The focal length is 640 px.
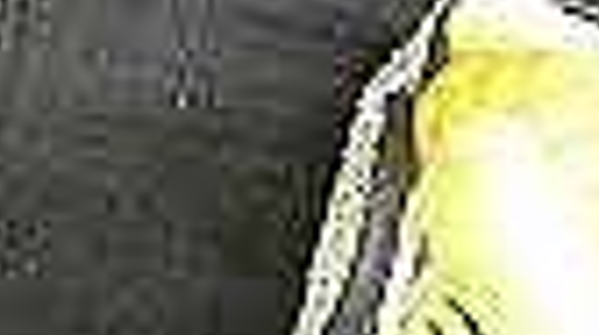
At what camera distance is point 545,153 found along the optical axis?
22.4 cm

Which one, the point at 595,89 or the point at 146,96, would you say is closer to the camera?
the point at 595,89

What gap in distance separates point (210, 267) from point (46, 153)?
134 millimetres

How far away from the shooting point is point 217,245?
455 millimetres

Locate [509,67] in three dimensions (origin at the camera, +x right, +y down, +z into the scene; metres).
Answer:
(0.084, -0.040, 0.247)

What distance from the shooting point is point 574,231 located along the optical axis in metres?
0.218

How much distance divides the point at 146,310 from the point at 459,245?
10.69 inches

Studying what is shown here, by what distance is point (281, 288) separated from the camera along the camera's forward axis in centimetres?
45.7

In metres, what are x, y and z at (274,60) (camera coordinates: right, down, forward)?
(-0.018, -0.081, 0.490)

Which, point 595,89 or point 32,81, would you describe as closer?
point 595,89

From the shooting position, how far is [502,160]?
0.221 metres

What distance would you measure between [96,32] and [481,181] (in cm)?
33.9

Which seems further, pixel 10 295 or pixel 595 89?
pixel 10 295

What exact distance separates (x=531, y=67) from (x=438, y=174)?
57mm

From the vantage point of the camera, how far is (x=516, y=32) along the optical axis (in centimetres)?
30.0

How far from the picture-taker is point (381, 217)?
0.263 metres

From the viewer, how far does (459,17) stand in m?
0.313

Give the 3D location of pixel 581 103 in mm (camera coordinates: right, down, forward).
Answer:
(105, -24, 230)

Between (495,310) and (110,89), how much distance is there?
0.326 m

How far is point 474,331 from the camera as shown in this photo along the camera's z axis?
0.943 ft

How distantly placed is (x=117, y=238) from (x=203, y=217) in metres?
0.058
